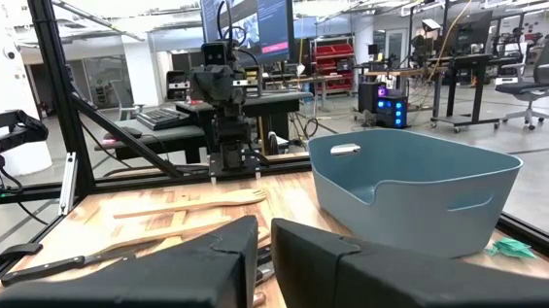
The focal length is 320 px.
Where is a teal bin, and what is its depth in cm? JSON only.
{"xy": [414, 188], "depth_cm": 34.1}
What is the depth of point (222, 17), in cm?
131.5
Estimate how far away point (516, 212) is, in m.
2.15
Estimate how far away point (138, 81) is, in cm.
534.9
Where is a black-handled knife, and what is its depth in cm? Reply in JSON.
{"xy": [47, 270], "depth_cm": 44.4}
